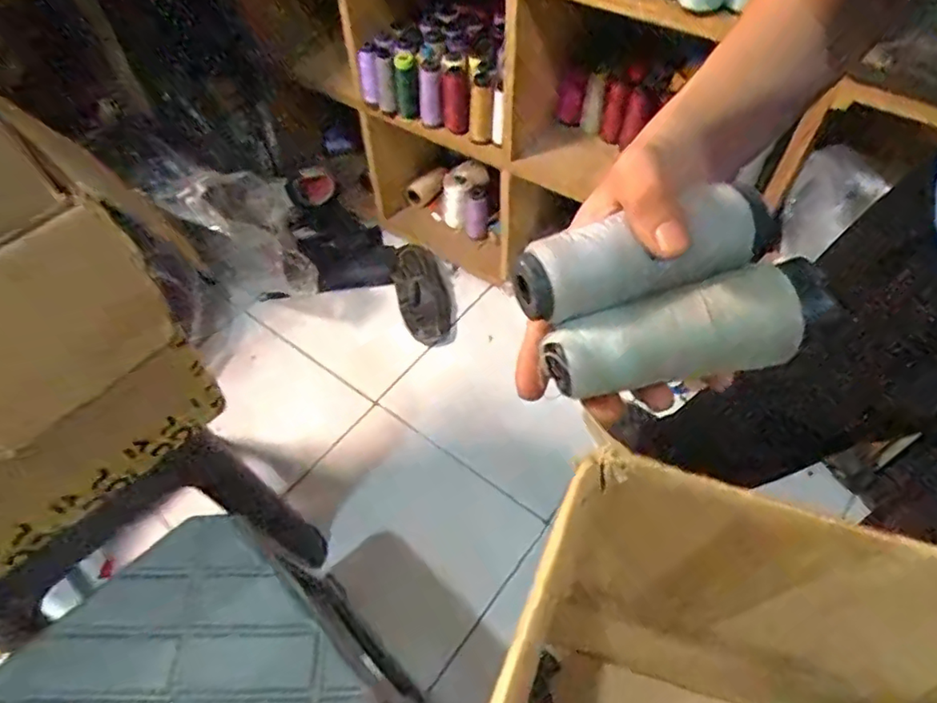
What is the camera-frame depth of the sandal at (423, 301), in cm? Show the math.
Opposite edges: (411, 244), (435, 346)
Real size parallel to the image plane ≈ 24.2 cm
Size in pixels = √((435 − 411)² + (346 − 244)²) = 105 px
Focal length ≈ 600 px
Depth = focal length × real size / size in pixels = 600 × 24.2 / 105 = 138.3 cm
